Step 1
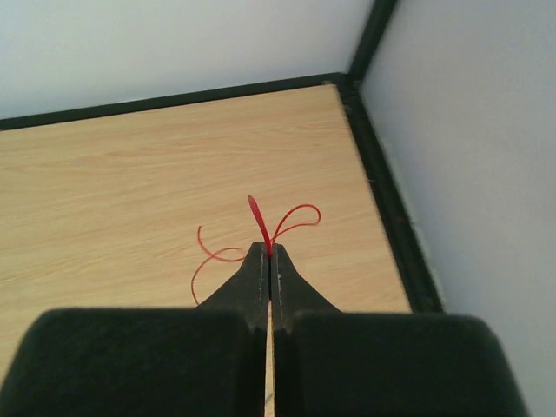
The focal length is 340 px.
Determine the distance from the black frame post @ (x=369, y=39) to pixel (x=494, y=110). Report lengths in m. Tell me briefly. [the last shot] Around 0.268 m.
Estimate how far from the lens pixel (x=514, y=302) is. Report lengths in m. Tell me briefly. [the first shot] Its depth is about 0.391 m.
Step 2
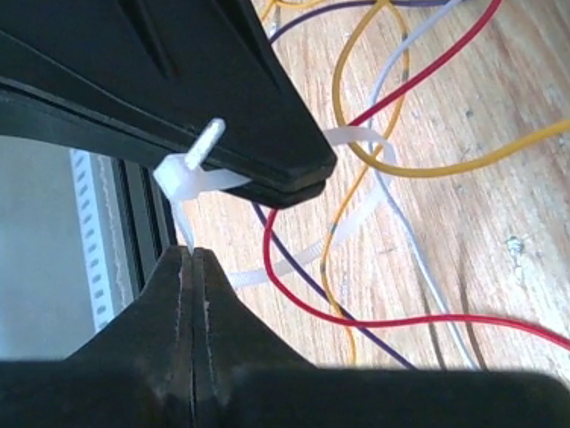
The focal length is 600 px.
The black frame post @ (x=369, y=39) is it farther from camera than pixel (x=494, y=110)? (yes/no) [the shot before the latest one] yes
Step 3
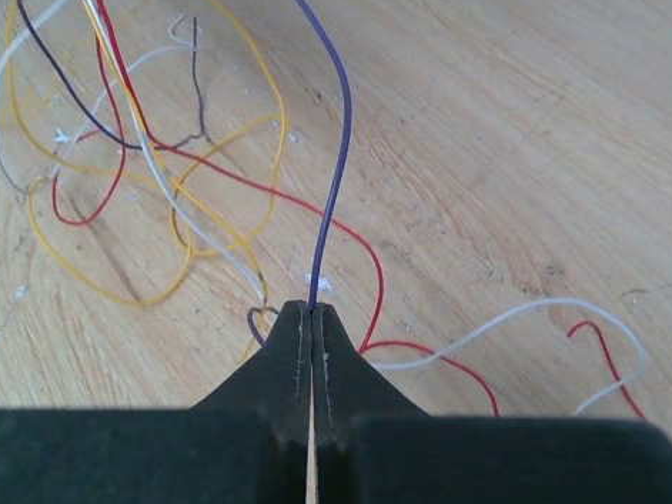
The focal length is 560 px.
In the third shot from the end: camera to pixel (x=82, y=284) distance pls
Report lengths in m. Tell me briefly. Roughly 0.462 m from the viewpoint.
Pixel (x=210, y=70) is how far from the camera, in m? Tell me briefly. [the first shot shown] Estimated at 0.574 m.
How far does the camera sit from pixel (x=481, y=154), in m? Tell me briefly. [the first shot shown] 0.398 m from the camera.
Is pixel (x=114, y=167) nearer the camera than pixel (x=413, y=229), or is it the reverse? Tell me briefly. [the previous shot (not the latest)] It looks like pixel (x=413, y=229) is nearer.
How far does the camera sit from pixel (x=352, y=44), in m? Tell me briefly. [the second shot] Pixel (x=352, y=44) sits about 0.204 m away.
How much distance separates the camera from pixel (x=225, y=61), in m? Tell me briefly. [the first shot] Around 0.562 m.
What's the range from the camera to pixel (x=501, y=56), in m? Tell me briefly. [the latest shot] 0.400 m or so.
